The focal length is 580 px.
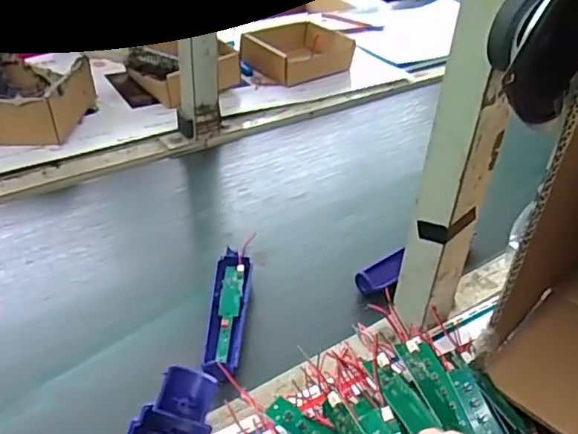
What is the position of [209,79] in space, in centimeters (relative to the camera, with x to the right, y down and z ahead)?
(-11.2, -19.1, 81.5)

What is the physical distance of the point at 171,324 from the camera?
56.9cm

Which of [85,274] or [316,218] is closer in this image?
[85,274]

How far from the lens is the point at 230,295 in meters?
0.589

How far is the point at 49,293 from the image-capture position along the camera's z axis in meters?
0.590

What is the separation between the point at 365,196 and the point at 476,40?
1.232ft

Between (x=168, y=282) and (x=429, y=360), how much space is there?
0.291 m

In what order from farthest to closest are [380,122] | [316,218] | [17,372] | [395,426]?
[380,122]
[316,218]
[17,372]
[395,426]

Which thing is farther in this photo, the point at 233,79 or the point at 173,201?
the point at 233,79

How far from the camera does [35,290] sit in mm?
595

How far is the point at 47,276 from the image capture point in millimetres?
612

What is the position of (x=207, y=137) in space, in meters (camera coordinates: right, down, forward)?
(-0.121, -0.118, 0.865)

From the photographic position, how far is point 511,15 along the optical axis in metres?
0.363

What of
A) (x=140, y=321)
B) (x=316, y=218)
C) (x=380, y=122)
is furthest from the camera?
(x=380, y=122)

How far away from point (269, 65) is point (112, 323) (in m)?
0.619

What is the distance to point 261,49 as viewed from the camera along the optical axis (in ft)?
3.415

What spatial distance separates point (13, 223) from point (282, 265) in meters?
0.324

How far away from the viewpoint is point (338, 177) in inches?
31.76

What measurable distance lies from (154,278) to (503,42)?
16.11 inches

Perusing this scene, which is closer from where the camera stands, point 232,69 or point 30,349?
point 30,349

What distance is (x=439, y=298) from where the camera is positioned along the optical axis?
0.539 m

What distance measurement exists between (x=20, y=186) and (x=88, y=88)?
0.743 feet

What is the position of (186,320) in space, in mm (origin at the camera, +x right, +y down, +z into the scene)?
(-101, 102, 573)
